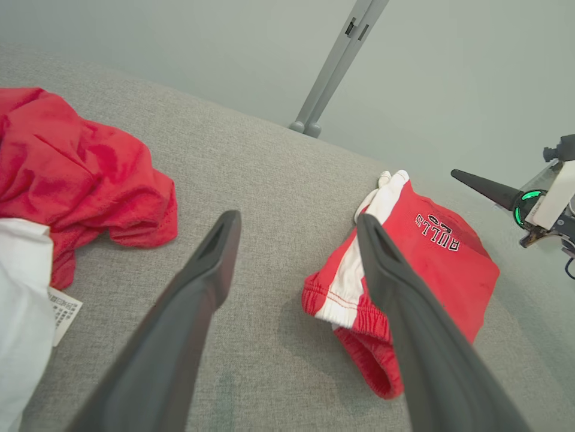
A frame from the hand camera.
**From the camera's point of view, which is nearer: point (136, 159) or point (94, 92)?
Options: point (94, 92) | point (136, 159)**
point (136, 159)

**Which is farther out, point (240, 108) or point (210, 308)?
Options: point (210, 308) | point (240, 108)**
point (240, 108)

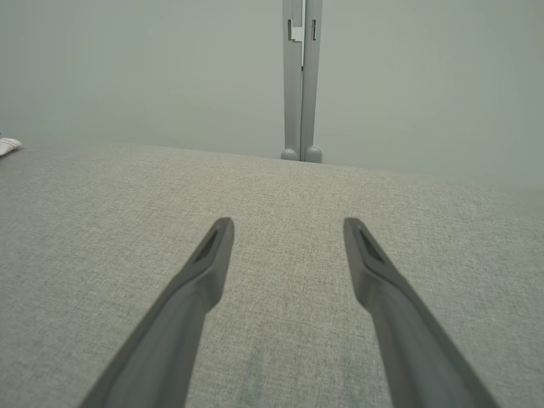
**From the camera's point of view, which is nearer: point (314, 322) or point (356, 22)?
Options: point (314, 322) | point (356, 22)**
point (314, 322)

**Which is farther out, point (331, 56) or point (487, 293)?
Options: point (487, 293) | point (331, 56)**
point (331, 56)

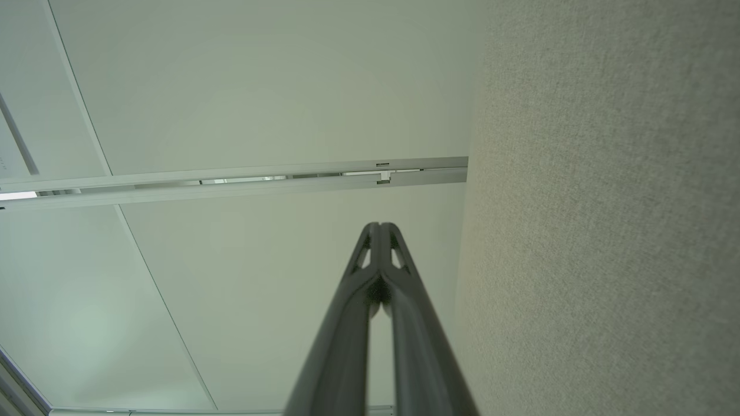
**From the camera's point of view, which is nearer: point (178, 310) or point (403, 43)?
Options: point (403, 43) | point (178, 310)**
point (403, 43)

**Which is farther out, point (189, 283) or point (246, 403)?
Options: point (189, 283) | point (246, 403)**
point (246, 403)

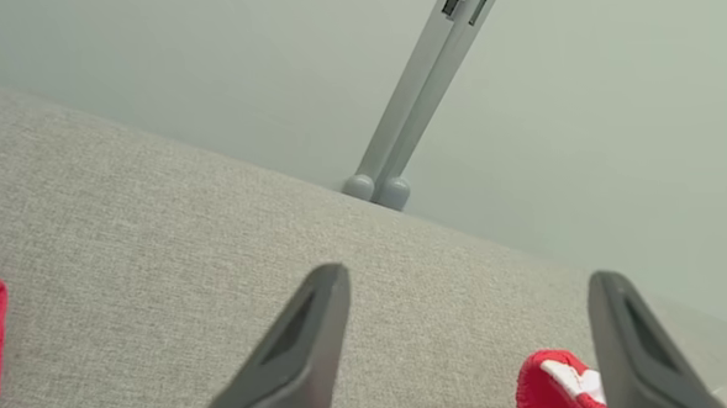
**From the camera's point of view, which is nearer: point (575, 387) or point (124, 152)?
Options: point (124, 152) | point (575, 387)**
point (575, 387)

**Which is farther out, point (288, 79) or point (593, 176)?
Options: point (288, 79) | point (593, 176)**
point (593, 176)

